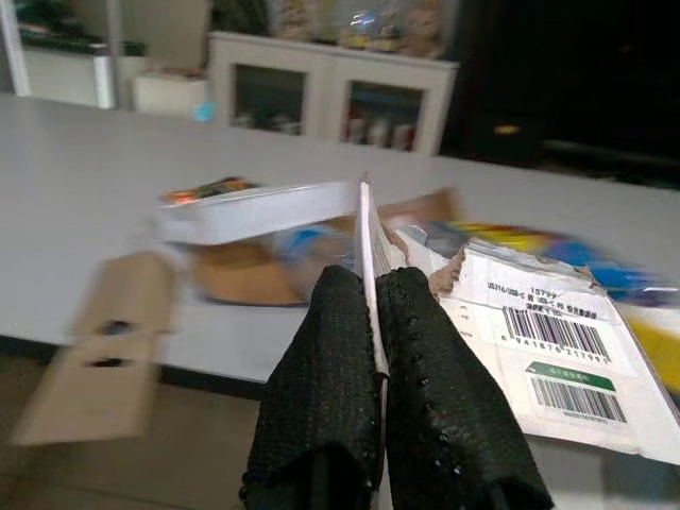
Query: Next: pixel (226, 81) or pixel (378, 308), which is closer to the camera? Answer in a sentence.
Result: Between pixel (226, 81) and pixel (378, 308), the one that comes first in depth is pixel (378, 308).
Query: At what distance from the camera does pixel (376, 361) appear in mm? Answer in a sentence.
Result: Along the camera's viewing axis, pixel (376, 361) is 69 millimetres out.
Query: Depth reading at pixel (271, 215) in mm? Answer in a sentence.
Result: The depth of pixel (271, 215) is 377 millimetres.
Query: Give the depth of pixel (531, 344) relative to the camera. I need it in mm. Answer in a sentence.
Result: In camera coordinates, pixel (531, 344) has a depth of 132 millimetres.
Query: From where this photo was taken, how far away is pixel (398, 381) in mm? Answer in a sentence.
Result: The depth of pixel (398, 381) is 66 millimetres.
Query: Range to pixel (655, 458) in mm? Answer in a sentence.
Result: Along the camera's viewing axis, pixel (655, 458) is 103 millimetres out.
